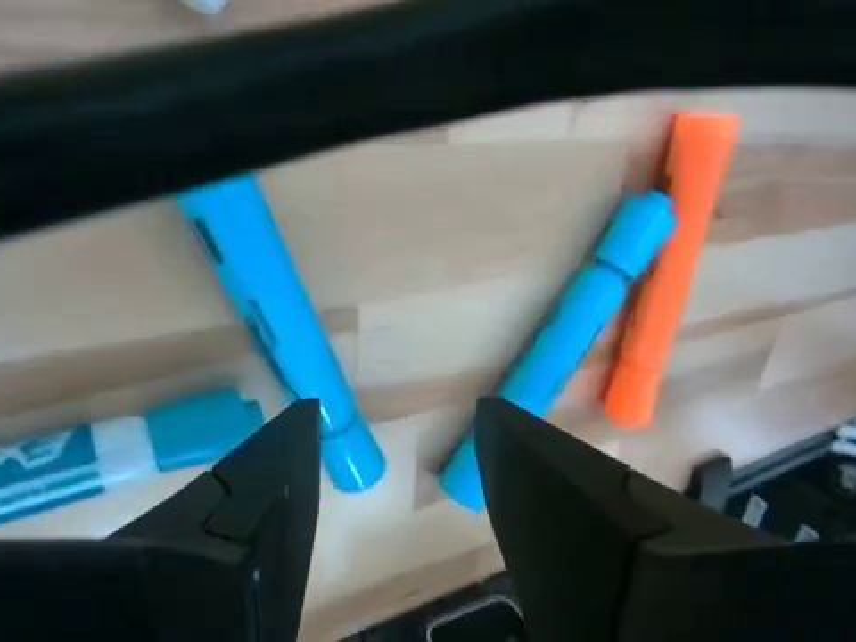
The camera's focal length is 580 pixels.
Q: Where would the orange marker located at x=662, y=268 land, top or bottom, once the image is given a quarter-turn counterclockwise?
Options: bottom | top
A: top
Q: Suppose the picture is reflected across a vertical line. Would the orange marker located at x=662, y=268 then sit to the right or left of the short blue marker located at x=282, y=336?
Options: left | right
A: left
